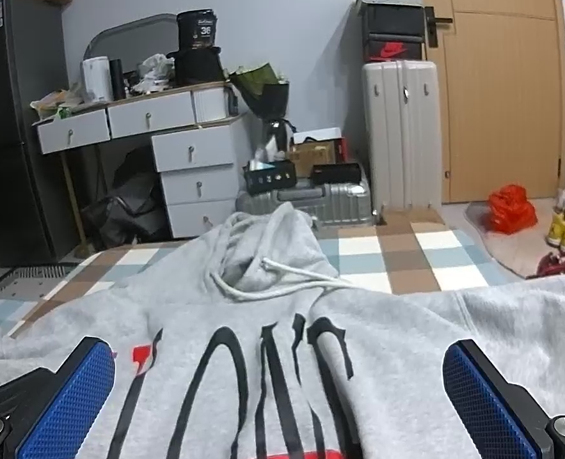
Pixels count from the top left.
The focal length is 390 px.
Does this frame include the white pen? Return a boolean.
False
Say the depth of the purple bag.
Not visible.
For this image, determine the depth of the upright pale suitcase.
About 1.30 m.
